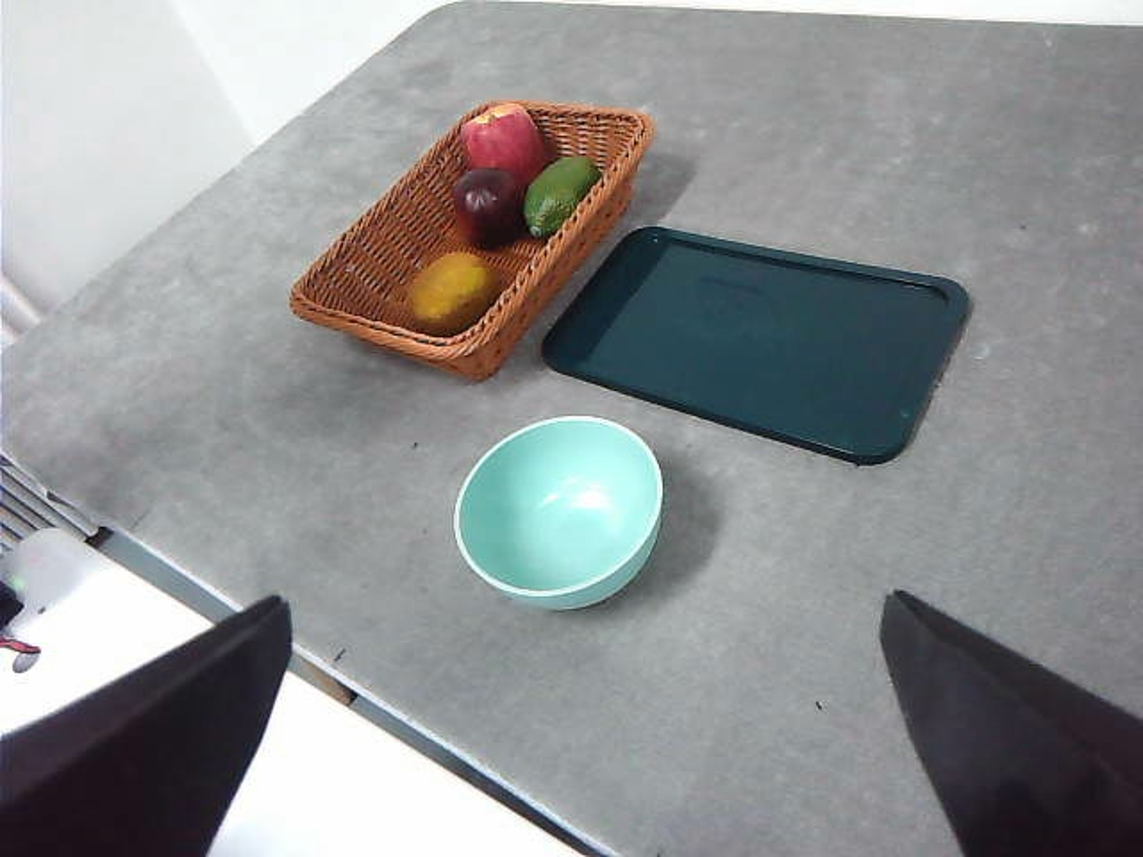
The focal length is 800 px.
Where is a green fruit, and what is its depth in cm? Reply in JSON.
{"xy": [559, 193], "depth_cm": 64.0}
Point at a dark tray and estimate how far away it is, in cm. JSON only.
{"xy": [759, 340], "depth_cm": 56.4}
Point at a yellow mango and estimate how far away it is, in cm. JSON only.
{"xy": [450, 288], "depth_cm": 60.1}
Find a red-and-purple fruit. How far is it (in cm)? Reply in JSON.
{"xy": [492, 177], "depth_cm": 65.4}
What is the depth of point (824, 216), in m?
0.636
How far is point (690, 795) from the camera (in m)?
0.388
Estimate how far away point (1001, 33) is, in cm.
74.1
